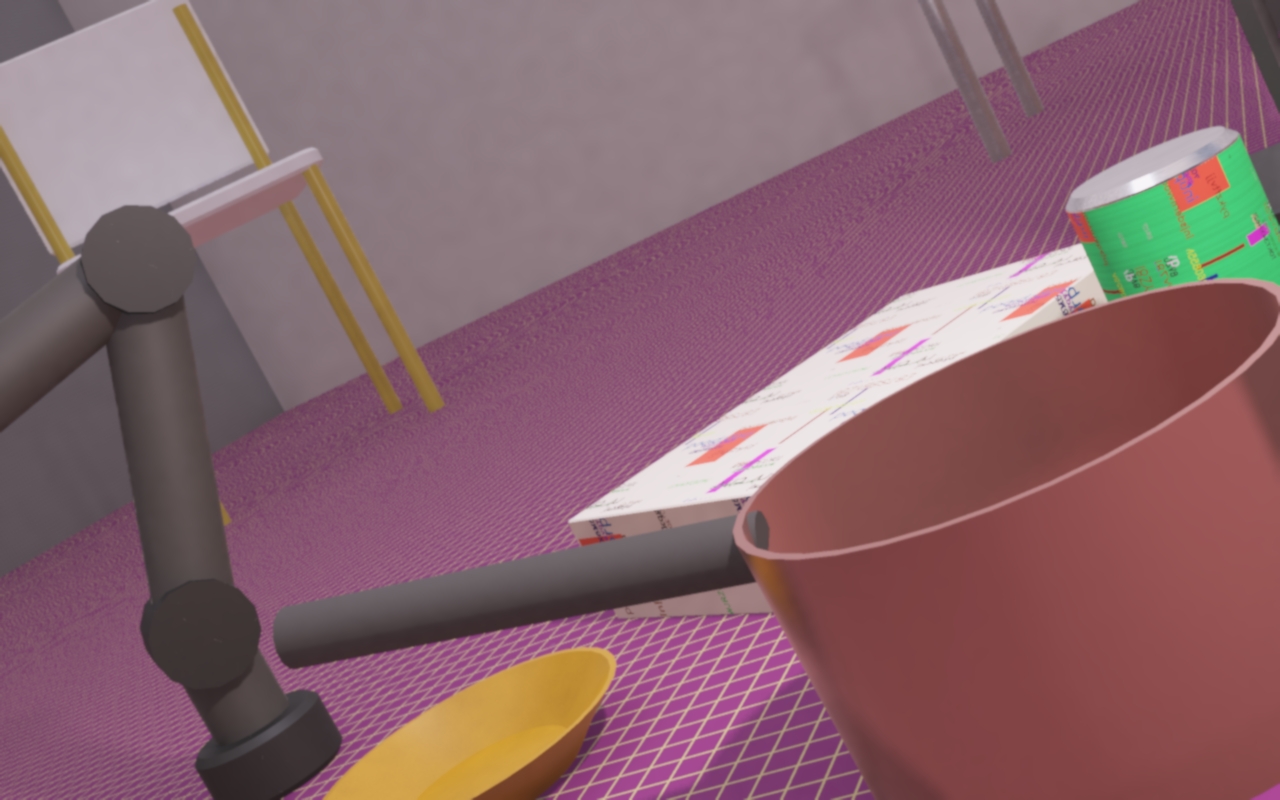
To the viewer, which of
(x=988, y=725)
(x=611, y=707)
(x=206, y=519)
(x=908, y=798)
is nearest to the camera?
(x=988, y=725)

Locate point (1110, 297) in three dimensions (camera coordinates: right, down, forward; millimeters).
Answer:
(199, -43, 620)

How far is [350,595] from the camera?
0.496m

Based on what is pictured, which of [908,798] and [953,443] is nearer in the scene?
[908,798]

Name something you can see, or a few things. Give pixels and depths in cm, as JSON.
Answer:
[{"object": "pot", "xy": [1002, 605], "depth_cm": 35.6}]

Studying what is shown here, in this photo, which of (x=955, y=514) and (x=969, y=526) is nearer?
(x=969, y=526)

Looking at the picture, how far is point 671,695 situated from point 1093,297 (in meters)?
0.289

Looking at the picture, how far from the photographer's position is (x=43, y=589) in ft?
9.099

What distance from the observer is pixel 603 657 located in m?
0.634

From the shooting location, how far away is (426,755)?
66.5 cm

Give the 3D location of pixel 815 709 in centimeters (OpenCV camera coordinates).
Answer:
(6.4, 11.3, 53.6)

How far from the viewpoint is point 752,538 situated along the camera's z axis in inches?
17.59

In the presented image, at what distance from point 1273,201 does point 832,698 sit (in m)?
0.620

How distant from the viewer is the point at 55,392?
418.4 centimetres

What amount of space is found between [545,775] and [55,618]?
5.876 ft

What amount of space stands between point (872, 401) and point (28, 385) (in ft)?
1.354

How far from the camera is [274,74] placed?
4559 mm

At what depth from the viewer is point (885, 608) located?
0.371 metres
